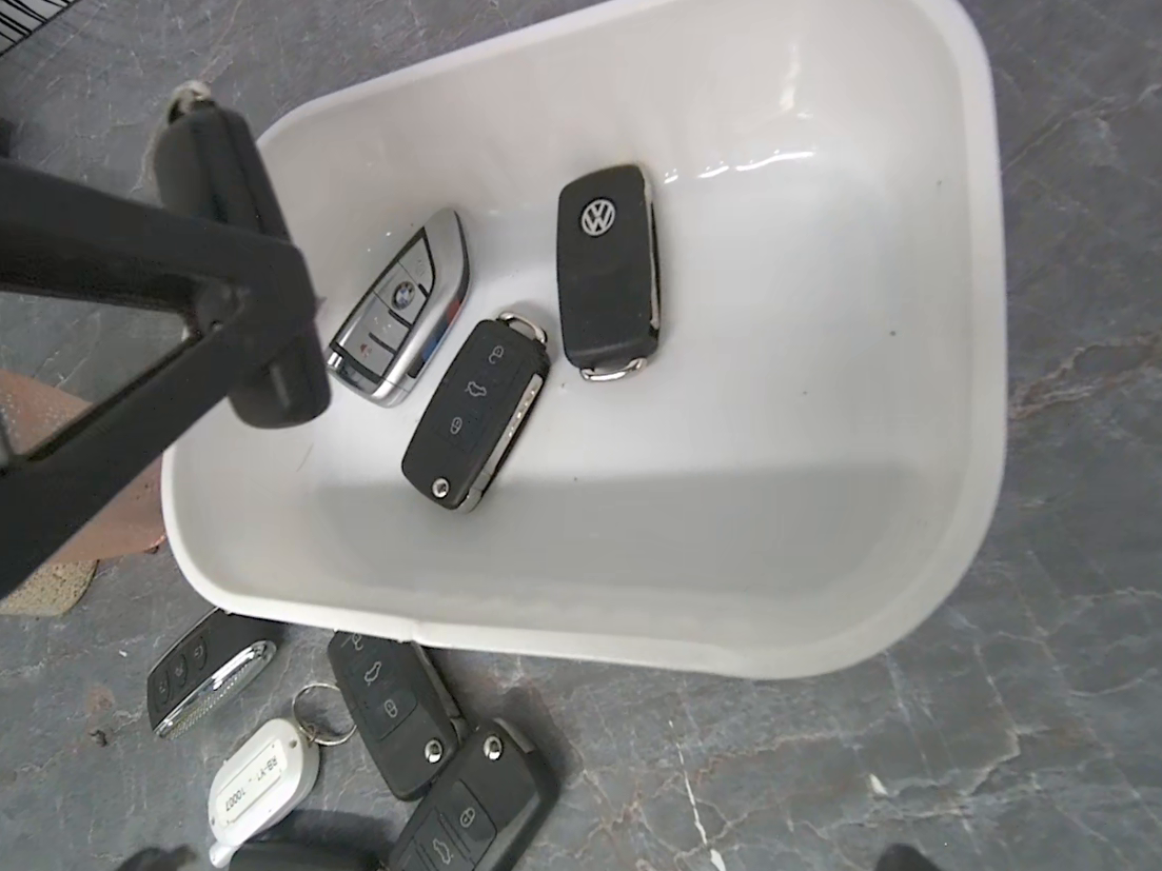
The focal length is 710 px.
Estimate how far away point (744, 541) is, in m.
0.21
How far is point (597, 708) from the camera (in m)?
0.23
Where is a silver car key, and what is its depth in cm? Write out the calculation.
Position in the image: (404, 316)
Opposite edges: (354, 390), (461, 228)
Apparent size = √((461 − 354)² + (390 − 228)²) = 194 px
Physical size ≈ 7.2 cm
Depth = focal length × physical size / apparent size = 710 × 7.2 / 194 = 26.4 cm
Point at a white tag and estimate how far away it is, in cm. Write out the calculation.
Position in the image: (263, 782)
Opposite edges: (225, 762), (278, 821)
Apparent size = √((278 − 225)² + (821 − 762)²) = 79 px
Physical size ≈ 3.2 cm
Depth = focal length × physical size / apparent size = 710 × 3.2 / 79 = 28.8 cm
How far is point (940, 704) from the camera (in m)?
0.18
